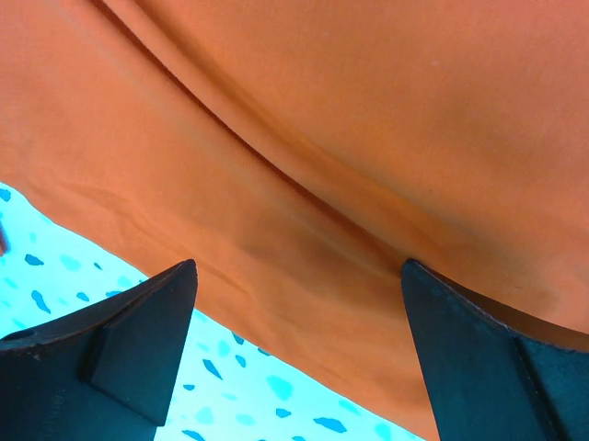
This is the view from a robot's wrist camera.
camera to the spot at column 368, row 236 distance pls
149 mm.

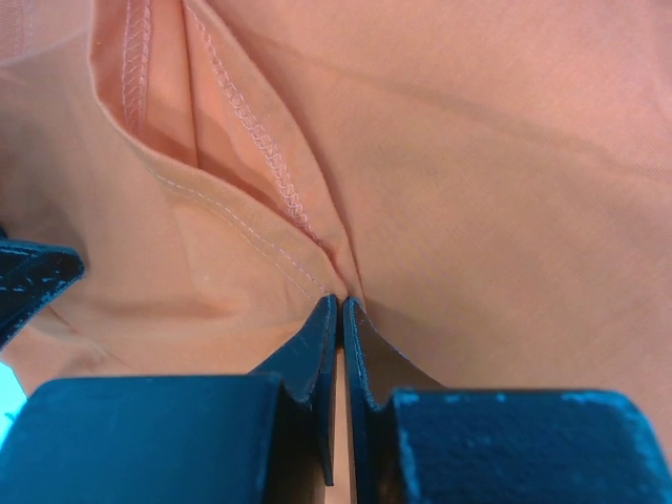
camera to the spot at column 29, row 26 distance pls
166 mm.

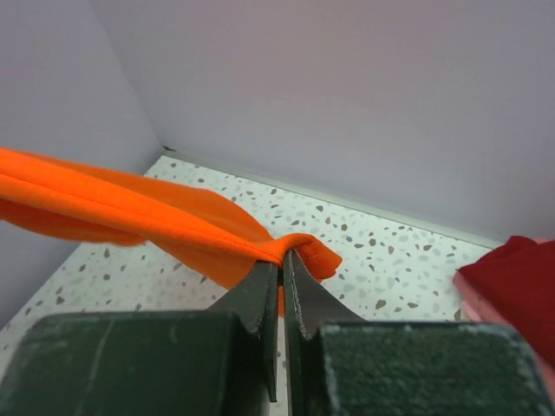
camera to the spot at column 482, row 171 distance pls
603 mm.

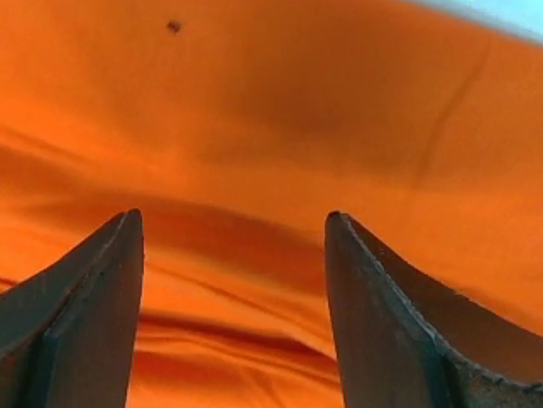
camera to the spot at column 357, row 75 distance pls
145 mm.

